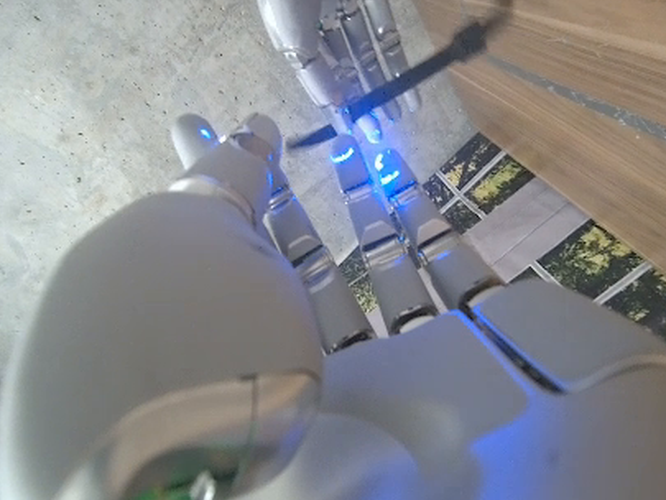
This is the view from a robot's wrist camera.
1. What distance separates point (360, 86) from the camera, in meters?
around 0.324 meters
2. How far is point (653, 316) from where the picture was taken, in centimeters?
around 46.4 centimeters
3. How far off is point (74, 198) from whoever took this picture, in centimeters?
around 82.2 centimeters
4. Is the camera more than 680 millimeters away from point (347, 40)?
no
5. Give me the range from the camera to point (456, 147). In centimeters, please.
around 89.6 centimeters
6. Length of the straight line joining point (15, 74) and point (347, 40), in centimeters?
around 71.3 centimeters
